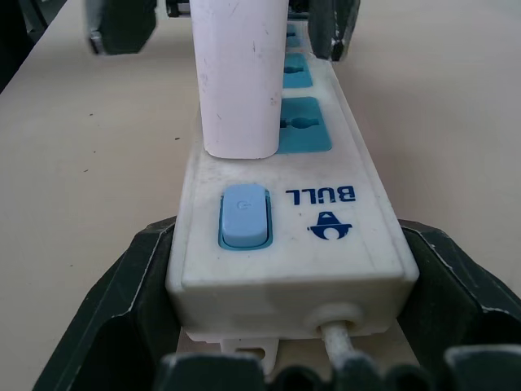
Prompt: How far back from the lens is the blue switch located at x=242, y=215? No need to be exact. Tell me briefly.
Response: Looks like 8cm.

